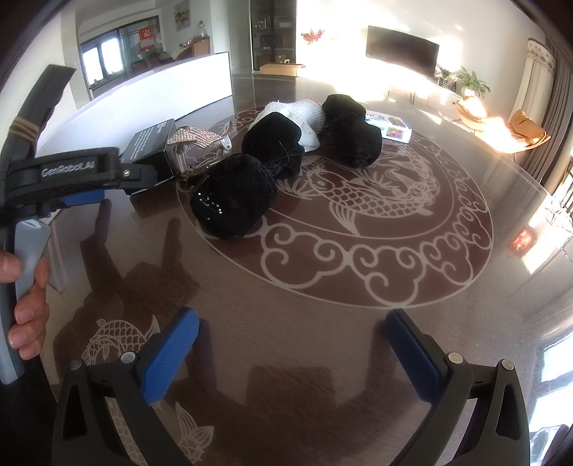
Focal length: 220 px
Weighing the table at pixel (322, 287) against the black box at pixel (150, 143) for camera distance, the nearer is the table.
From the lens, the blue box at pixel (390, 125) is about 9.1 inches away.
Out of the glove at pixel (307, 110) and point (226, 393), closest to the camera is point (226, 393).
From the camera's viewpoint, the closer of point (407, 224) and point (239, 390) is point (239, 390).
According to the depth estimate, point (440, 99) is 63.7 inches from the camera.
